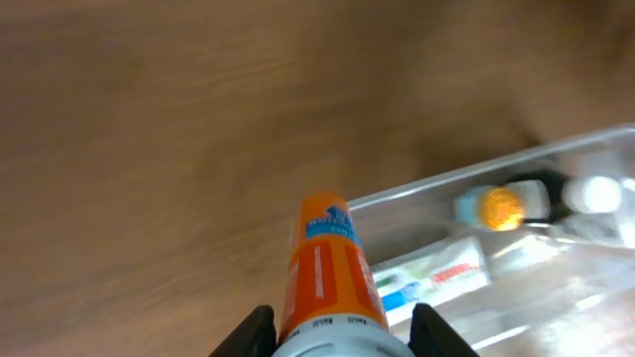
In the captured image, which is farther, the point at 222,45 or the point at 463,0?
the point at 463,0

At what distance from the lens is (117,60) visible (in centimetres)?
37.8

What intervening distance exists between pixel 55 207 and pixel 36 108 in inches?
3.47

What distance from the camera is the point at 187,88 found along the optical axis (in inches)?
15.10

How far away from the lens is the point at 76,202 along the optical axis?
364 millimetres

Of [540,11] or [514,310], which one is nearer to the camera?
[514,310]

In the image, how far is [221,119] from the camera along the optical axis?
38.5cm

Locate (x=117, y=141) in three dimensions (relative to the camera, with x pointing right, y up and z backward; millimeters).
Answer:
(-178, 33, -372)

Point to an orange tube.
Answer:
(326, 268)

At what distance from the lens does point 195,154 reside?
0.380 metres

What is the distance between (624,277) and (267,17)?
1.423 ft

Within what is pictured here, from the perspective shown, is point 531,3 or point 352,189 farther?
point 531,3

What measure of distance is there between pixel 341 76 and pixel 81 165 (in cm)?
25.0

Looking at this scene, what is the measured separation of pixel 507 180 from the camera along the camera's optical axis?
0.412 meters

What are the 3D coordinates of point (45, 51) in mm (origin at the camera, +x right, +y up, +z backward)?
(-239, 112, -371)

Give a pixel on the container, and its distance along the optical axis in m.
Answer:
(594, 268), 0.415 m

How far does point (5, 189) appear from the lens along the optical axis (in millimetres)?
359

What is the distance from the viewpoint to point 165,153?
1.235ft

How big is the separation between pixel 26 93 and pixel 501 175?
0.455 meters
